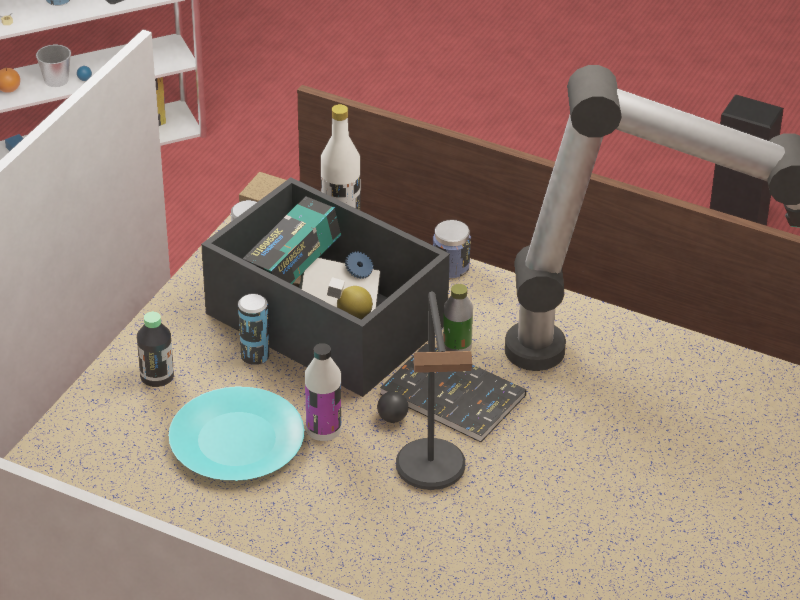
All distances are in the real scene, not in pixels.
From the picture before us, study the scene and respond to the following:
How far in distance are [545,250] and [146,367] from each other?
2.475 ft

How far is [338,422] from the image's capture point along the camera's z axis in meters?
3.928

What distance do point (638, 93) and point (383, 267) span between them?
211.2 centimetres

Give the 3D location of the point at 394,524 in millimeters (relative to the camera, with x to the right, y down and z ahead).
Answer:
(-9, 384, 3782)

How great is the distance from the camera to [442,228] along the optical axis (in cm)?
425.1

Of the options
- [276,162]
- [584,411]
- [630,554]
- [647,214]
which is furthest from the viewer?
[276,162]

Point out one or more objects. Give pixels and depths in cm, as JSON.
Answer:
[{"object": "block", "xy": [335, 288], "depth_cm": 404.0}, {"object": "box", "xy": [296, 240], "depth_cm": 409.4}]

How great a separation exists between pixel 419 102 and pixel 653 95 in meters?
0.649

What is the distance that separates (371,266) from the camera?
4.169 meters

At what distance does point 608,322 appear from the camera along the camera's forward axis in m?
4.189

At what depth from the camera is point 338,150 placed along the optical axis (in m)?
4.230

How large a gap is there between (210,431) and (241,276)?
30.5cm

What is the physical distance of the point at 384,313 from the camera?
12.999 ft

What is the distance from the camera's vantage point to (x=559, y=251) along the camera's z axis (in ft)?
12.890

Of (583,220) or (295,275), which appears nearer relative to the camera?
(295,275)

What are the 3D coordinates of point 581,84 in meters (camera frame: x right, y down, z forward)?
(0.306, -0.364, 3.732)

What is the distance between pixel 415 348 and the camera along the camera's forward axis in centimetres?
411.7

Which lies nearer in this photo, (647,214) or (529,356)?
(529,356)
